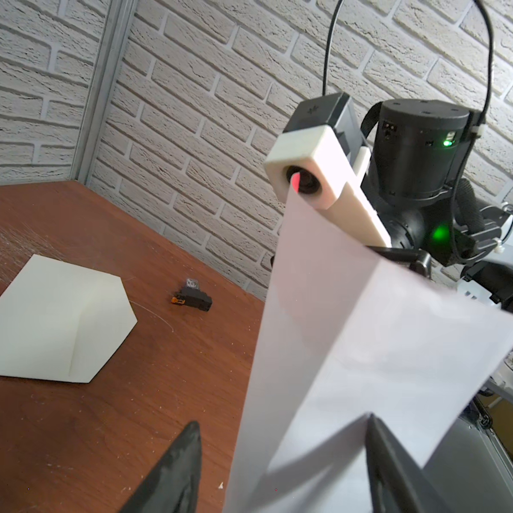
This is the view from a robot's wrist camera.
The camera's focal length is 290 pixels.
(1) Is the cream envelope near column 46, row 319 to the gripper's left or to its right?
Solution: left
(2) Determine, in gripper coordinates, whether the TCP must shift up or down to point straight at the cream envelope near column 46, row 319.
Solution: Down
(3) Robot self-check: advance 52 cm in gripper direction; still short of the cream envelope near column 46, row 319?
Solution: No
